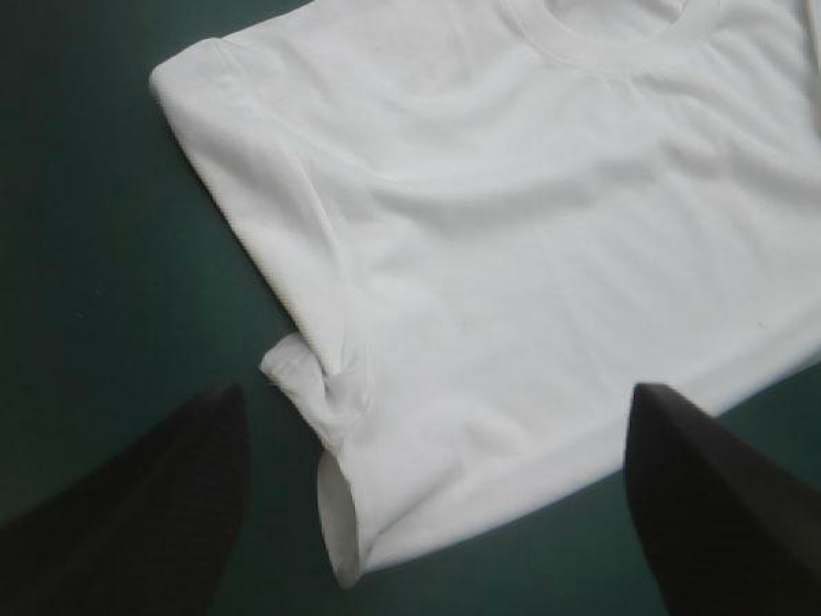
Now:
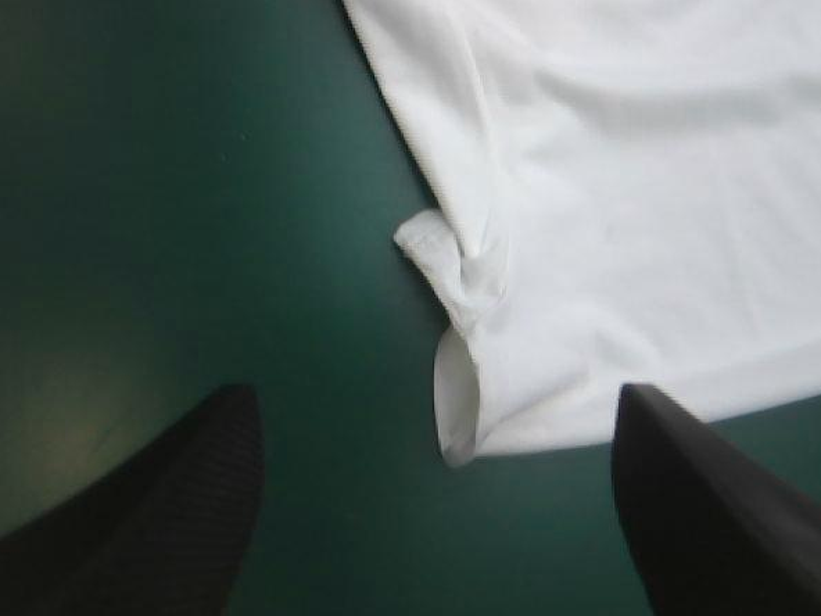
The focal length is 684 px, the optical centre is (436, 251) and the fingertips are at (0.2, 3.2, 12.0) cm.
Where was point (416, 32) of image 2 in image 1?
[256, 169]
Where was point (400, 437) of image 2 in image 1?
[290, 568]
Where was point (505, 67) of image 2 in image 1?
[343, 190]
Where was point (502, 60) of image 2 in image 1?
[340, 184]
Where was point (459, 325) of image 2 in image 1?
[328, 443]
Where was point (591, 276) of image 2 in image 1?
[451, 371]
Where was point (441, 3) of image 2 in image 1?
[275, 139]
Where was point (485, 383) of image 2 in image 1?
[359, 497]
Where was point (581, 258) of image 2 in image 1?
[439, 356]
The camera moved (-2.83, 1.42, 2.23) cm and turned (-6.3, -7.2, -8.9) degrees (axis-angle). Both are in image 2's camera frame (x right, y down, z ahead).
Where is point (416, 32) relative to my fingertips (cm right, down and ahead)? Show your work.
Match in image 1: (256, 169)
Lens distortion: small
Corrected for the turn = (256, 169) rotated by (6.3, 7.2, 8.9) degrees = (363, 74)
Parallax in x = 363 - 416 = -53 px
Pixels from centre = 363 - 436 = -73 px
Depth = (focal length × move right - pixels from centre × move ahead) / parallax = (684 × (-2.83) - (-73) × 2.23) / (-53) = (-1935.72 - (-162.79)) / (-53) = -1772.93 / (-53) = 33.5 cm
Right of the camera = (x - centre x) × depth / focal length = (416 - 436) × 33.5 / 684 = -1.0 cm
Down from the camera = (y - centre y) × depth / focal length = (32 - 251) × 33.5 / 684 = -10.7 cm
From the fingertips = (right, down, depth) - fingertips = (-1.0, -10.7, 33.5) - (0.2, 3.2, 12.0) = (-1.2, -13.9, 21.5) cm
Would the fingertips close on that exact spot? no
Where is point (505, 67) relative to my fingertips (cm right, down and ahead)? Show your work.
Match in image 1: (343, 190)
Lens distortion: small
Corrected for the turn = (343, 190) rotated by (6.3, 7.2, 8.9) degrees = (445, 107)
Parallax in x = 445 - 505 = -60 px
Pixels from centre = 445 - 436 = 9 px
Depth = (focal length × move right - pixels from centre × move ahead) / parallax = (684 × (-2.83) - 9 × 2.23) / (-60) = (-1935.72 - 20.07) / (-60) = -1955.79 / (-60) = 32.6 cm
Right of the camera = (x - centre x) × depth / focal length = (505 - 436) × 32.6 / 684 = 3.3 cm
Down from the camera = (y - centre y) × depth / focal length = (67 - 251) × 32.6 / 684 = -8.8 cm
From the fingertips = (right, down, depth) - fingertips = (3.3, -8.8, 32.6) - (0.2, 3.2, 12.0) = (3.1, -12.0, 20.6) cm
Would the fingertips close on that exact spot? no
